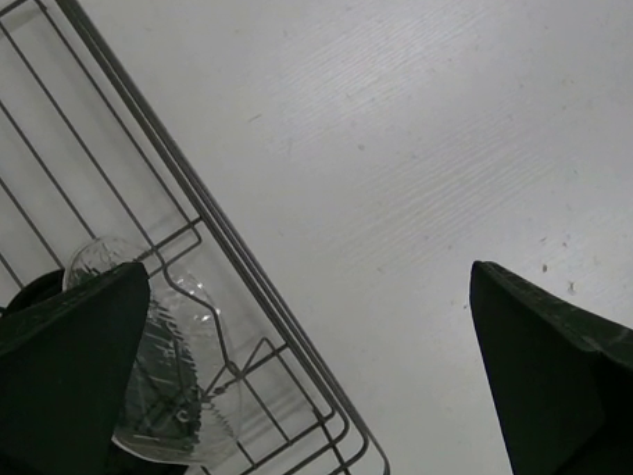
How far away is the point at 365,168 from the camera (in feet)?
1.34

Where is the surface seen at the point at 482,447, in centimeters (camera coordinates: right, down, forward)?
(13.1, 16.6, 43.1)

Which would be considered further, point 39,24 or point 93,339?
point 39,24

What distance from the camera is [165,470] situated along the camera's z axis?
0.33 m

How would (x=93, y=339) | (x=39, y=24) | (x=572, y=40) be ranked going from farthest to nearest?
(x=572, y=40), (x=39, y=24), (x=93, y=339)

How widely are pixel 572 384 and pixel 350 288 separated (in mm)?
329

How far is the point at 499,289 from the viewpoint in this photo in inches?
4.81

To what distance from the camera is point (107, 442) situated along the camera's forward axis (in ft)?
0.41

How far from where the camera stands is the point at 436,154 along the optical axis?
1.350 ft

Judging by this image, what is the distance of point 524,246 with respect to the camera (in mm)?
422

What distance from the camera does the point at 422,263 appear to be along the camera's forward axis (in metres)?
0.42

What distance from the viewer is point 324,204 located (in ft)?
1.34

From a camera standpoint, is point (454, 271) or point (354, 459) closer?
point (354, 459)

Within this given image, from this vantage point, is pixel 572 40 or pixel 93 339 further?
pixel 572 40

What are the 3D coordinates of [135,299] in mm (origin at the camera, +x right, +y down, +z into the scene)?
(-46, 16, 141)

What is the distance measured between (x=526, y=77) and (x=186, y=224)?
0.28 m

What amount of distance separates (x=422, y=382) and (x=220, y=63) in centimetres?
28.7

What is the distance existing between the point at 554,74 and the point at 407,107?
0.394ft

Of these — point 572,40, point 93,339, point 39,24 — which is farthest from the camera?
point 572,40

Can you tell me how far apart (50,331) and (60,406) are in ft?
0.05

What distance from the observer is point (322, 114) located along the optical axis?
40.3cm

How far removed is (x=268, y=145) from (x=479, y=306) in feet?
0.95

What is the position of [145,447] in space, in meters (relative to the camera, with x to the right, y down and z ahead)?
(-0.094, 0.116, 0.304)
